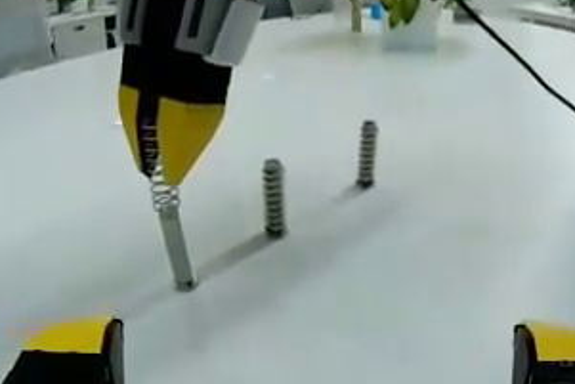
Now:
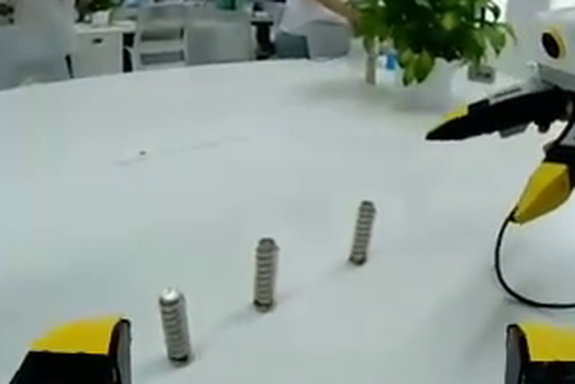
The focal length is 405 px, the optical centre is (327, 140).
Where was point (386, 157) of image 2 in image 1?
[381, 93]
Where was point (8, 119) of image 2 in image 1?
[0, 106]
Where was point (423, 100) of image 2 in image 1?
[411, 41]
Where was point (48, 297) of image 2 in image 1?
[56, 256]
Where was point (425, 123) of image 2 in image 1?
[415, 61]
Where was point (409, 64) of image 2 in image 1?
[394, 6]
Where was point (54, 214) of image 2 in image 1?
[55, 181]
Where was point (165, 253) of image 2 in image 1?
hidden
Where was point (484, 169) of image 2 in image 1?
[479, 97]
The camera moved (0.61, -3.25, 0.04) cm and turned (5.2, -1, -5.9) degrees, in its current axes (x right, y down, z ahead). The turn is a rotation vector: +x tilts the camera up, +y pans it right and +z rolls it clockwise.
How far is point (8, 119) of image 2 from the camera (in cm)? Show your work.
In image 1: (0, 106)
Lens distortion: too large to triangulate
Depth by eye ≈ 59.4 cm
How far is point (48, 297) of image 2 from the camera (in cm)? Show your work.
In image 1: (56, 256)
Lens distortion: too large to triangulate
Depth by eye ≈ 24.1 cm
